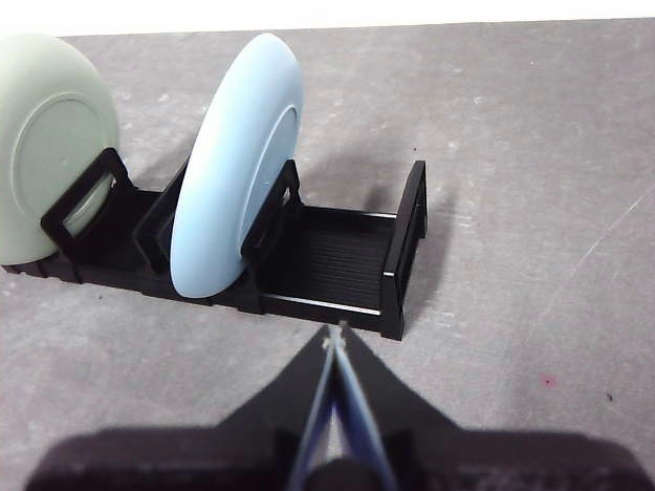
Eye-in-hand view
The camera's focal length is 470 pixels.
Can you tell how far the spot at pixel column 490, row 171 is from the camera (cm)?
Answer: 46.0 cm
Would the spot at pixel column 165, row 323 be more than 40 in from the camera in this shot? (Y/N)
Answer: N
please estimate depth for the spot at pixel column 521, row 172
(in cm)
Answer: 45.1 cm
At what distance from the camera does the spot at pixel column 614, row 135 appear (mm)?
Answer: 462 mm
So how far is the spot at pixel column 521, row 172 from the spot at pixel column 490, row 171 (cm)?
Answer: 2.8 cm
